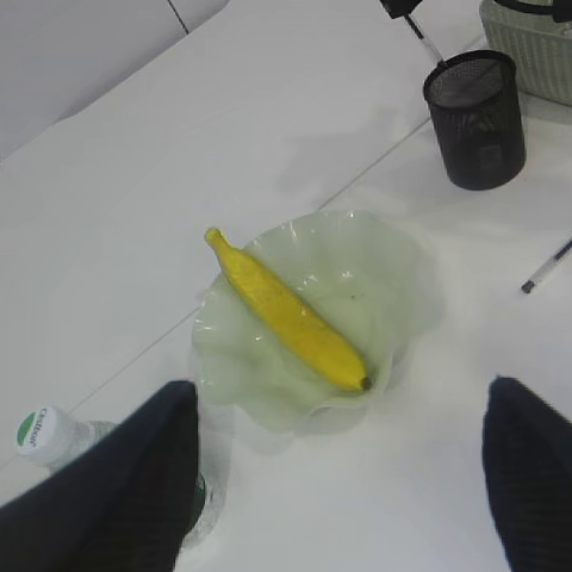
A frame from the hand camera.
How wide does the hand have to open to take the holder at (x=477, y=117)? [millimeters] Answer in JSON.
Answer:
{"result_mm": 79}
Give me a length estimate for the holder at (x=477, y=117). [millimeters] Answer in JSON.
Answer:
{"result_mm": 132}
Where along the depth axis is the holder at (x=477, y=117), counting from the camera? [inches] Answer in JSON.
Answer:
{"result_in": 20.7}
